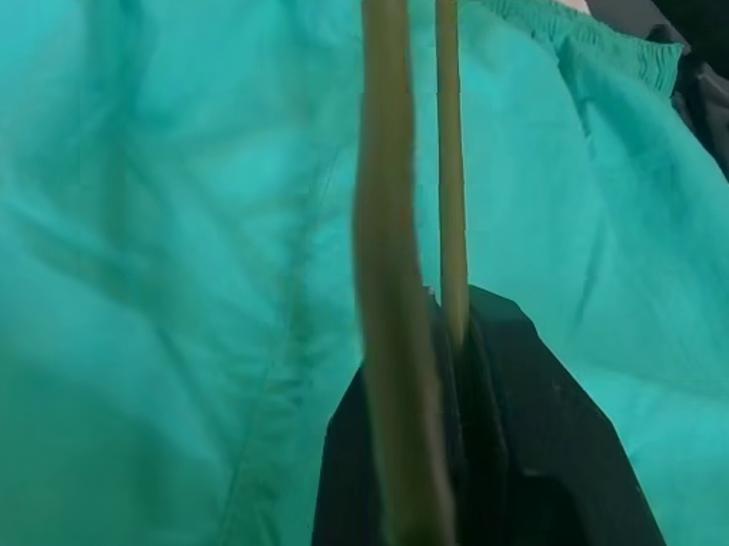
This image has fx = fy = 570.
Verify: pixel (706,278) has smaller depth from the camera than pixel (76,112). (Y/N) N
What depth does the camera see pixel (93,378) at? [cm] 12.2 cm
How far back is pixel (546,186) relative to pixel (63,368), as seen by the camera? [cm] 6.0 cm
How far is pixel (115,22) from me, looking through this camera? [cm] 16.4 cm
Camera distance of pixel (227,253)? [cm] 14.4 cm
